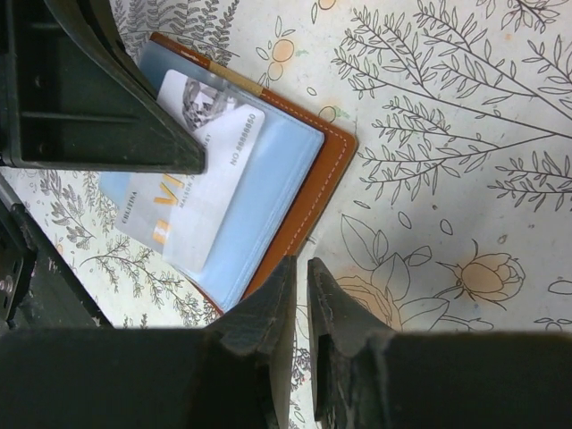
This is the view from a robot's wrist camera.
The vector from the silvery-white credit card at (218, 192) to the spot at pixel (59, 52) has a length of 3.8 in.
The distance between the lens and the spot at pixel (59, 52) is 7.1 in.
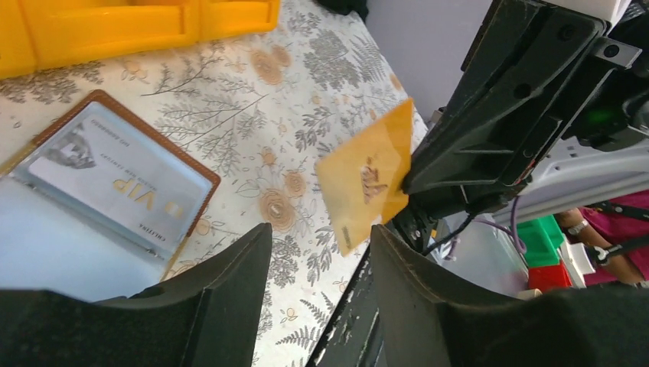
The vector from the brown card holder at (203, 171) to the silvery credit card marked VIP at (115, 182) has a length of 2.6 in.
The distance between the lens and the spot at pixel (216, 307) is 2.8 in.
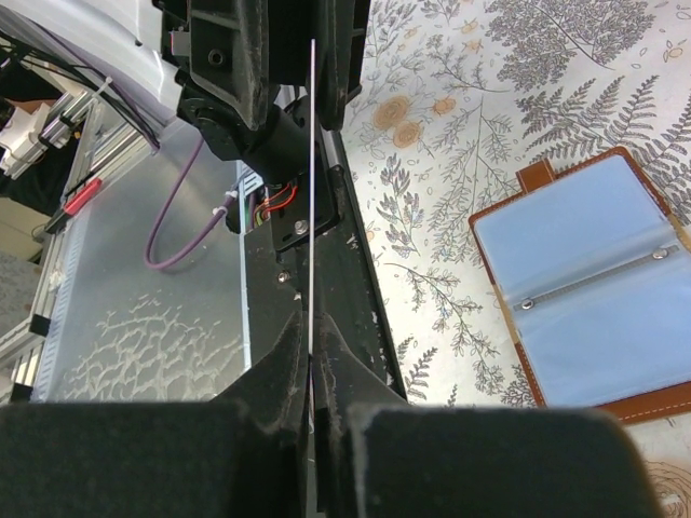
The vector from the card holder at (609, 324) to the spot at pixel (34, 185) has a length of 57.0 in.
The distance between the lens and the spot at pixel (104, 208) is 29.1 in.
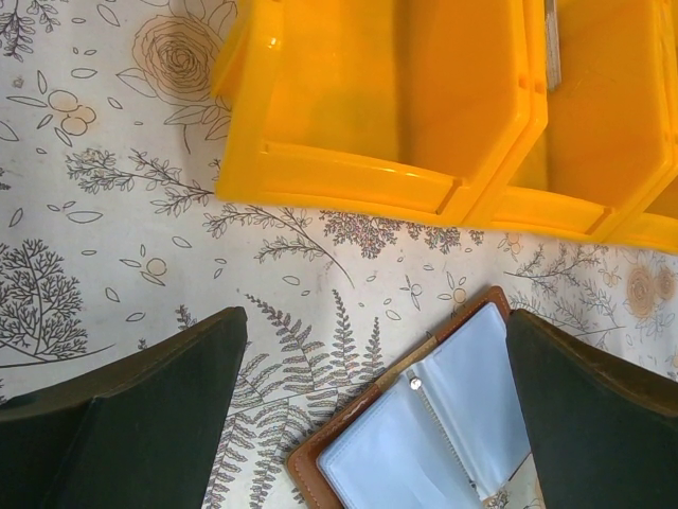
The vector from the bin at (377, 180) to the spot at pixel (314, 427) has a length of 4.7 in.
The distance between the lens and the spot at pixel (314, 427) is 8.6 in.
